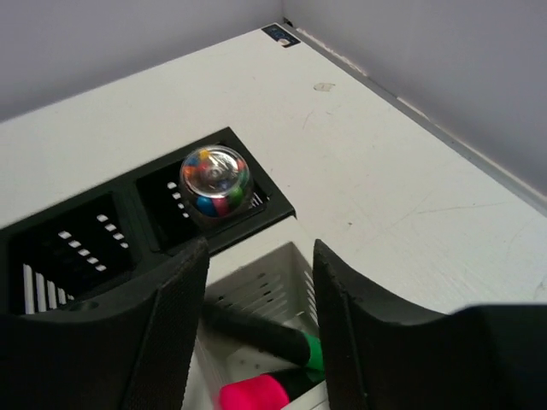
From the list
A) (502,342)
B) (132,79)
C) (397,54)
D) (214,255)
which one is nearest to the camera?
(502,342)

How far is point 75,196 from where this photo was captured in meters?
0.249

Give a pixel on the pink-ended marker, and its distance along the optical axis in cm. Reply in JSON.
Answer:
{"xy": [255, 394], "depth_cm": 16.7}

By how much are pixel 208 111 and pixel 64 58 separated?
314 millimetres

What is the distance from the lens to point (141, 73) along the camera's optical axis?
0.634 meters

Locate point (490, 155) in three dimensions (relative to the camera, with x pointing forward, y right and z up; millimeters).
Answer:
(403, 263, 67)

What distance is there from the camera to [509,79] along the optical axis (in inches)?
13.59

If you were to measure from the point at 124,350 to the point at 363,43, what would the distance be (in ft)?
1.898

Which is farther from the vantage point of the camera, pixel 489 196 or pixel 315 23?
pixel 315 23

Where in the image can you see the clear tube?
(215,178)

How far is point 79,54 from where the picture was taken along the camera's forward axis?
2.001 ft

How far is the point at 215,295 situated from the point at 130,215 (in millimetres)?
85

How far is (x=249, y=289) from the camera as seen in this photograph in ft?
0.690

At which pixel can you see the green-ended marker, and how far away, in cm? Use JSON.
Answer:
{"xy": [267, 336], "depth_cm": 19.9}

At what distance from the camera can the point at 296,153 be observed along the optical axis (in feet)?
1.438

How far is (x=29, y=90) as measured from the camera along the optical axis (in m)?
0.611

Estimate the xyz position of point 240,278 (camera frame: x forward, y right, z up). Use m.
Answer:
(0.199, -0.020, -0.041)

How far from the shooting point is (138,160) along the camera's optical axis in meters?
0.470

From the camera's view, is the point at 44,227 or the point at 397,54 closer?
the point at 44,227

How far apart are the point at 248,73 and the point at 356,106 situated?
0.212 meters
